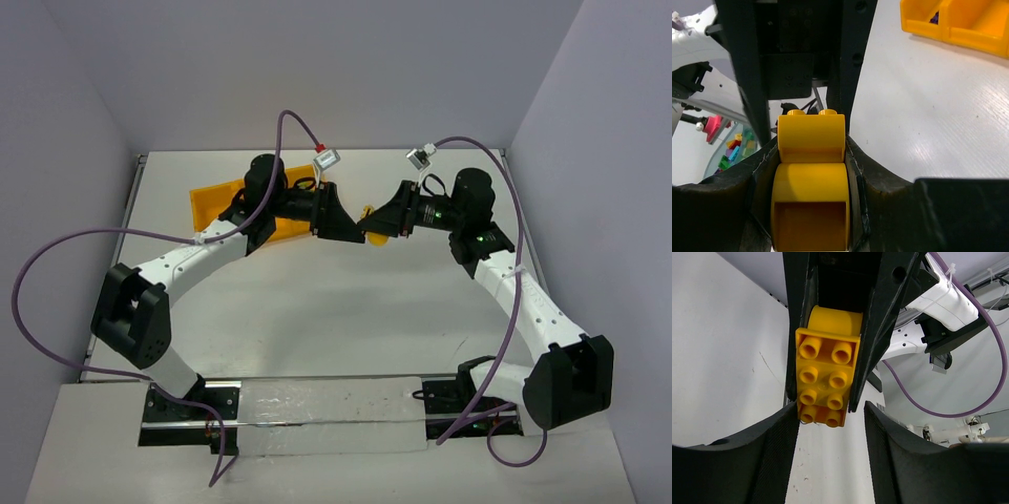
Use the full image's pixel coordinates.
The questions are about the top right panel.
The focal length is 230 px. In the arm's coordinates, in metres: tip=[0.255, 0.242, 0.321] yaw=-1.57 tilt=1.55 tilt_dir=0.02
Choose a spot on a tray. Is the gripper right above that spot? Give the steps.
Tray: pixel (926, 23)
Where the gripper would land: (983, 217)
Error right in the picture ≈ 0.045 m (measured in the arm's xy plane; from this camera angle, the point appears left of the landing spot)
Error up in the picture ≈ 0.346 m
Picture right, in the arm's axes = (cos(yaw), sin(yaw)) = (cos(-1.57), sin(-1.57)) = (0.001, -1.000)
Picture up, in the arm's axes = (-sin(yaw), cos(yaw)) = (1.000, 0.001)
Move = error right × picture right + error up × picture up = 0.045 × (0.001, -1.000) + 0.346 × (1.000, 0.001) = (0.346, -0.045) m
Goal = tip + move = (0.255, 0.242) + (0.346, -0.045) = (0.601, 0.197) m
Length of the move = √(0.346² + (-0.045)²) = 0.349 m
Lined up (within 0.02 m)? 0.349 ≥ 0.02, so no
